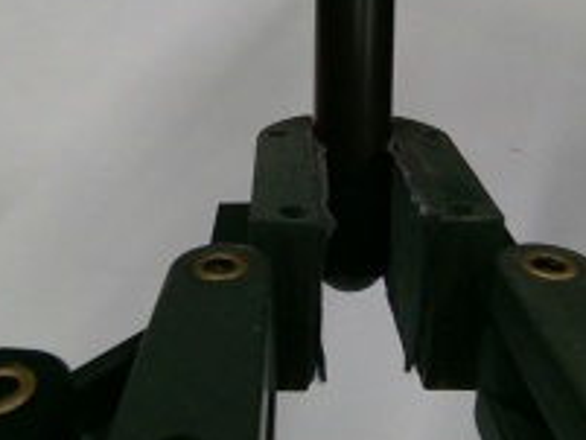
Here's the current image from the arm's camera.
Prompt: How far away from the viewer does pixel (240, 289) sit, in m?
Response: 0.071 meters

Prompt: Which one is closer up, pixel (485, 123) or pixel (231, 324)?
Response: Pixel (231, 324)

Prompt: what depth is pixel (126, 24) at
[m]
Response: 0.286 meters

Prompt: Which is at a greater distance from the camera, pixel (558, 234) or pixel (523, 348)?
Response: Pixel (558, 234)

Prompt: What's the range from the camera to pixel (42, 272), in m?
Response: 0.191 meters

